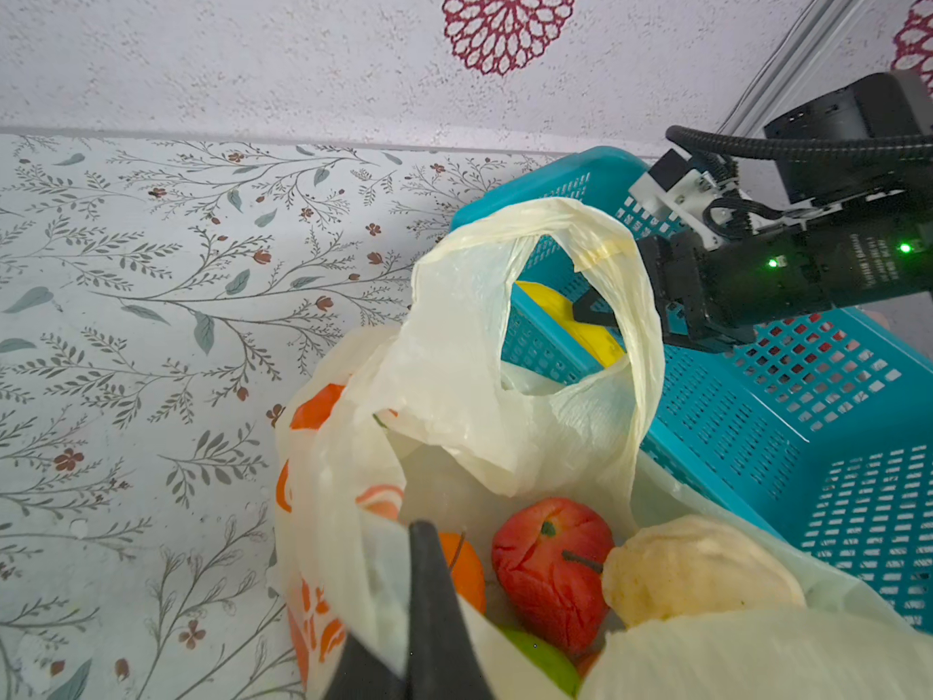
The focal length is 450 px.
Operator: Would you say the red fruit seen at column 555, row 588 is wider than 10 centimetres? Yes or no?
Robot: No
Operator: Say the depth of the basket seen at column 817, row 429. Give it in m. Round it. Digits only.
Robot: 0.40
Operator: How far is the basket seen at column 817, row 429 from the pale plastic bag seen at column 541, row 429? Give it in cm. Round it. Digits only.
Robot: 32
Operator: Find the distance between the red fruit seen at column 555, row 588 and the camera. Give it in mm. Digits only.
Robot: 234
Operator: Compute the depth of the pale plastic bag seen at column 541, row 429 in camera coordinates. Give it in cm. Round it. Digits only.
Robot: 26
